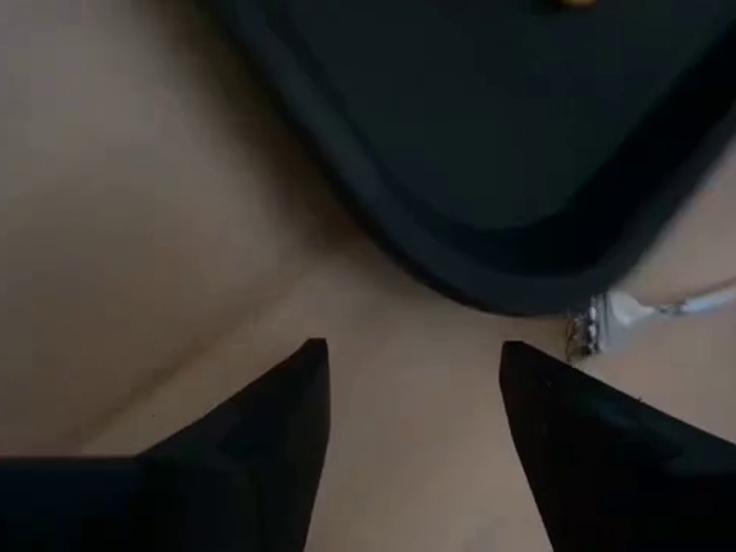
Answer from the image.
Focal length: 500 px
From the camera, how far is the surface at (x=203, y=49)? Approximately 11.7 cm.
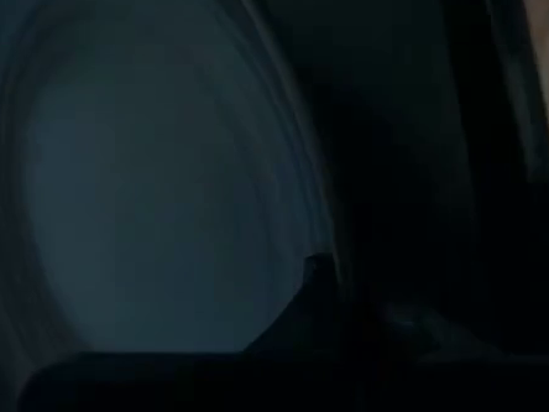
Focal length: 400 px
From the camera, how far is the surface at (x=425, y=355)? Approximately 5.7 cm.
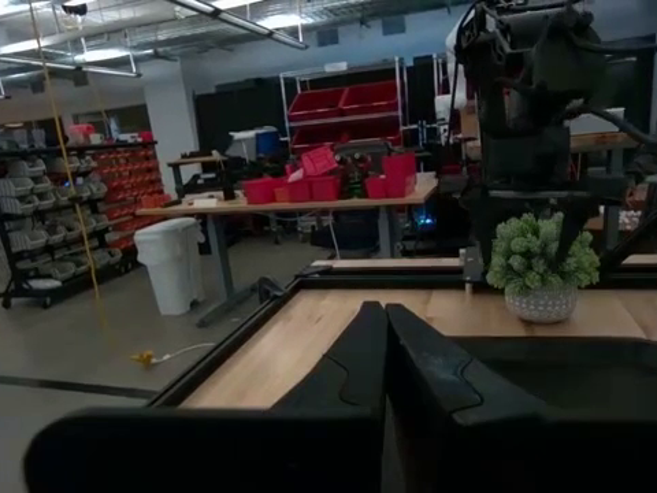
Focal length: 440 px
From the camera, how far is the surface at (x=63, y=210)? Approximately 363.1 cm.
